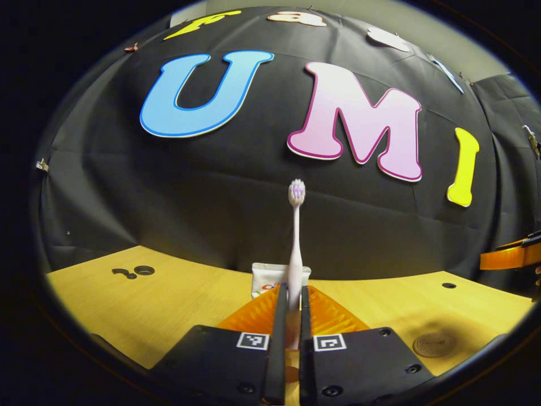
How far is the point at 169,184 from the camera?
375mm

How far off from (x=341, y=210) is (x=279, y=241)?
156 millimetres

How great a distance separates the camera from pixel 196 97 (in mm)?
327

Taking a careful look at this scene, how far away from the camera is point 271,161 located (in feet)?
1.17

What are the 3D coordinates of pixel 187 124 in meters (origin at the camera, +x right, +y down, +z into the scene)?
(-0.190, -0.195, 0.337)

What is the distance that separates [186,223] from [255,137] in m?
0.27

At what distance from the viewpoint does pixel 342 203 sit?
0.36m

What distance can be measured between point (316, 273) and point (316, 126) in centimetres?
38.8

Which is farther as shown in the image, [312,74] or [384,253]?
[384,253]

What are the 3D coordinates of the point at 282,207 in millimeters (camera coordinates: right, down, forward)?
(25, 10, 372)

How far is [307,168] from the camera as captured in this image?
1.166ft

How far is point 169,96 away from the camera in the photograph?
320 millimetres

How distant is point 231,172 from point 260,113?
0.510 feet

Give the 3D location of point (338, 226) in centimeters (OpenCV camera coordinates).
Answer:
(14.8, 5.9, 37.2)

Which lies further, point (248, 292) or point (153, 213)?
point (153, 213)

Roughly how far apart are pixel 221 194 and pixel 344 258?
32.7 centimetres

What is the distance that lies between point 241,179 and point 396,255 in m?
0.45

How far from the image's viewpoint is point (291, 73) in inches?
12.61

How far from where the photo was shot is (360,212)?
36.3 cm

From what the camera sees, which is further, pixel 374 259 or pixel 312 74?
pixel 374 259

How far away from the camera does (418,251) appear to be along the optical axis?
37.2cm
